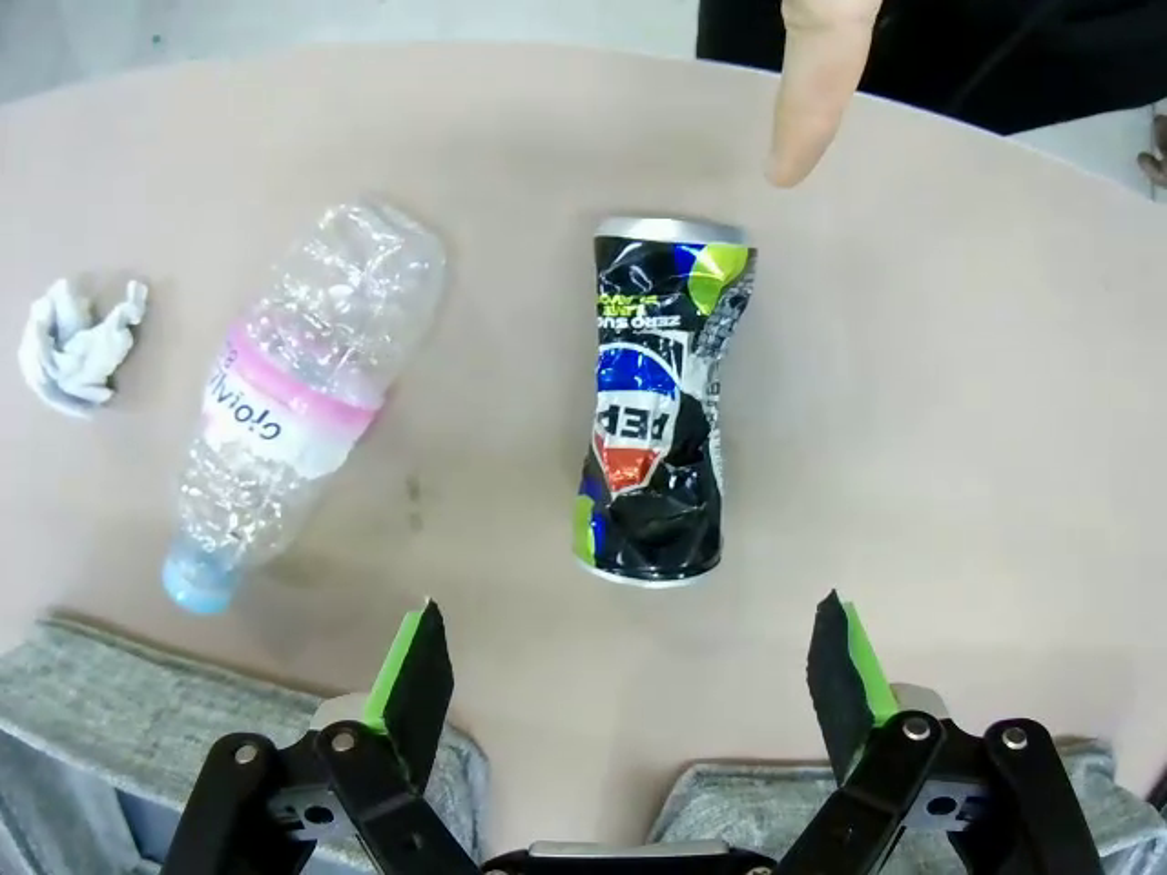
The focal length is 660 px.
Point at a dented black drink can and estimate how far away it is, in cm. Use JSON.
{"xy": [657, 411], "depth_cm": 19.4}
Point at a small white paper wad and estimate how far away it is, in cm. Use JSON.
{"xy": [79, 339], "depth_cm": 20.9}
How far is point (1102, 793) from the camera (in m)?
0.233
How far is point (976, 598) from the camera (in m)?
0.252
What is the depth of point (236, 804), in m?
0.076
